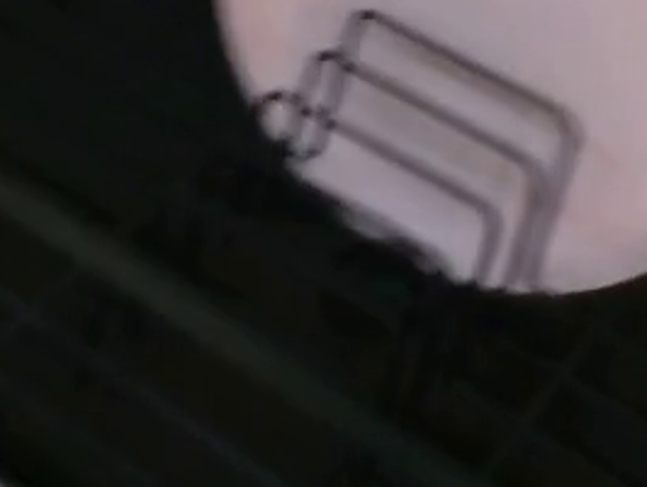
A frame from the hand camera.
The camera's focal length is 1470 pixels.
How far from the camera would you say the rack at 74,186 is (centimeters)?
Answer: About 54.5 cm
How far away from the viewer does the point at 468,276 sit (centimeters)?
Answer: About 52.6 cm
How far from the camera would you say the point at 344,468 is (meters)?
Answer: About 0.476 m
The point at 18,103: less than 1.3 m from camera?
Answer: Yep
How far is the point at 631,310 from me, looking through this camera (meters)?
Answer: About 0.551 m
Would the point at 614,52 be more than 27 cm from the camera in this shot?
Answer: Yep
